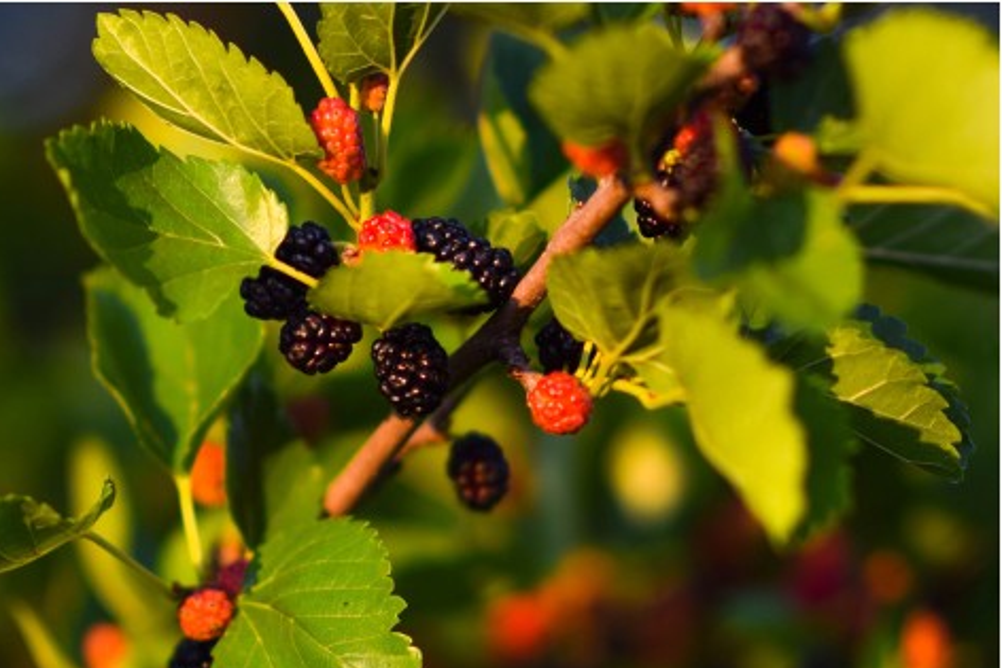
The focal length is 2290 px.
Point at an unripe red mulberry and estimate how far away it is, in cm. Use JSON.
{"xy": [338, 138], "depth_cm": 40.3}
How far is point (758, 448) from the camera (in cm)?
34.2
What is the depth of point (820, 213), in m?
0.360
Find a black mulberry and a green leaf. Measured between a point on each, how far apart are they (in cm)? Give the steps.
Black mulberry: pixel (410, 370), depth ≈ 40.3 cm
Green leaf: pixel (741, 412), depth ≈ 34.7 cm
Offset across the image ≈ 5.1 cm
Depth offset = 40.3 - 34.7 = 5.6 cm
Total distance = √(offset across the image² + depth offset²) = √(5.1² + 5.6²) = 7.6 cm
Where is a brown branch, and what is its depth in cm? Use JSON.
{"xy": [478, 348], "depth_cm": 41.5}
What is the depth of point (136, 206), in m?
0.400
